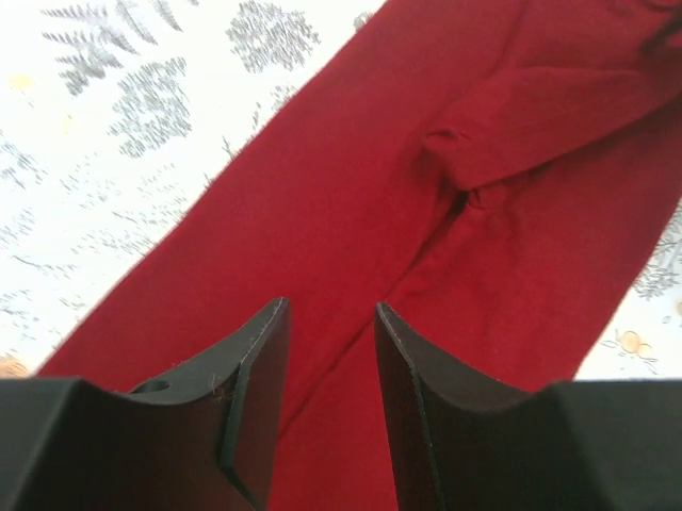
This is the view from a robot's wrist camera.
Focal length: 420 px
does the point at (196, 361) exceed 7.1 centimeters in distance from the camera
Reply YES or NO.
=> YES.
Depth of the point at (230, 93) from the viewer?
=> ~26.5 centimeters.
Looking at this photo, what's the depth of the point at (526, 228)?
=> ~24.9 centimeters.
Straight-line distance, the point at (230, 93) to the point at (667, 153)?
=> ~27.7 centimeters.
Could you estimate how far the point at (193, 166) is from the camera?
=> ~25.3 centimeters.
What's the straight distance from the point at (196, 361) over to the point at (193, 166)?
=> ~19.0 centimeters.
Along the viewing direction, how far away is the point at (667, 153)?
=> ~25.7 centimeters.
